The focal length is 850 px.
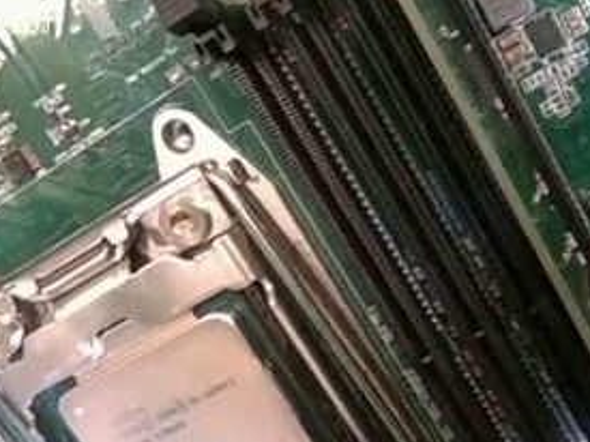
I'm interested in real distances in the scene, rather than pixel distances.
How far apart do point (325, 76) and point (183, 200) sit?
0.033 m

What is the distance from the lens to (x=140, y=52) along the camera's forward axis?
14.9 centimetres

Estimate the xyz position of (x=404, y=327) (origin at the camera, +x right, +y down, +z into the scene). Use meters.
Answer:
(0.019, 0.018, 0.145)

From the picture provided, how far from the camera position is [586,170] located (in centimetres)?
13.3

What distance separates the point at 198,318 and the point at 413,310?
38mm

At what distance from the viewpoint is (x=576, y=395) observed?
140 millimetres

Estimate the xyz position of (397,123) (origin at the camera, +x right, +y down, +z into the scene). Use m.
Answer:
(0.017, -0.016, 0.137)

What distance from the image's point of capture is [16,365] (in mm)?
165

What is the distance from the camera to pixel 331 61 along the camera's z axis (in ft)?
0.444

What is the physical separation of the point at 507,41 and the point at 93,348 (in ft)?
0.298

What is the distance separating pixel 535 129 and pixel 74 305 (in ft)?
0.286

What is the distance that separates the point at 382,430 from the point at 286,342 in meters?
0.024

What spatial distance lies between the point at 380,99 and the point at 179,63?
35mm

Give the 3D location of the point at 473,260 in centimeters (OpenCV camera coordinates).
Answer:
(3.0, 0.7, 13.8)

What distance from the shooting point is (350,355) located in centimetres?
15.0

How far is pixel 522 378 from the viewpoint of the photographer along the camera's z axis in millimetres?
142

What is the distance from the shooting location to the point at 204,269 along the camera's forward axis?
5.82 inches

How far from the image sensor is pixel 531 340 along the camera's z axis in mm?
140
